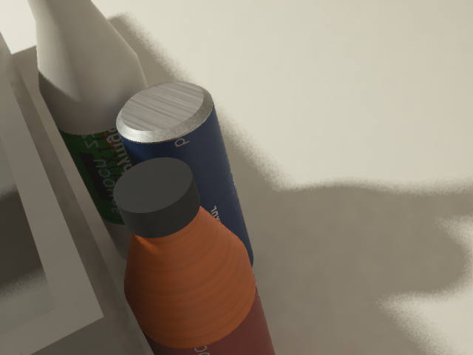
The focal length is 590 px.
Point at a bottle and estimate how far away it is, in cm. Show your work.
Location: (186, 268)
Edges: (124, 280), (245, 248)
Span in the image = √((245 − 124)² + (280 − 248)²) = 125 px
Real span ≈ 5.1 cm
Depth = focal length × real span ÷ span in the image = 590 × 5.1 ÷ 125 = 24.1 cm
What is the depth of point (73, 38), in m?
0.314
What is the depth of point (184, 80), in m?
0.592
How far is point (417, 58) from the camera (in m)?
0.542
